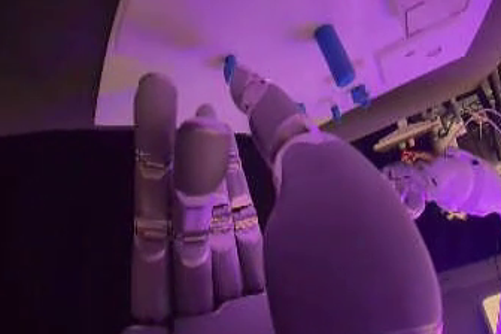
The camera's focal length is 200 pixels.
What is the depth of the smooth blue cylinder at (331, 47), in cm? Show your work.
Real span ≈ 4.2 cm
Opposite edges: (321, 25), (348, 84)
Span in the image = √((348 − 321)² + (84 − 25)²) = 65 px
Distance from the camera = focal length × real span ÷ span in the image = 200 × 4.2 ÷ 65 = 12.9 cm
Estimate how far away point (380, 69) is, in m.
0.23
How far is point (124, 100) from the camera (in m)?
0.14
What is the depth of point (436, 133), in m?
1.43
